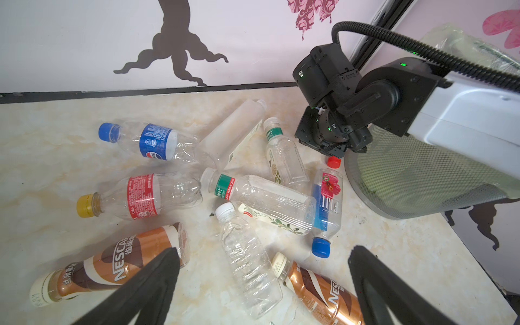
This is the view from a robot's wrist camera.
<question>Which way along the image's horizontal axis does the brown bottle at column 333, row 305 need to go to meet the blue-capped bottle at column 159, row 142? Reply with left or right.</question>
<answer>left</answer>
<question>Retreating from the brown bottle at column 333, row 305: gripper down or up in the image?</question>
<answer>up</answer>
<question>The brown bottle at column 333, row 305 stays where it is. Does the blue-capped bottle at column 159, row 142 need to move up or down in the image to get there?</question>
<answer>down</answer>
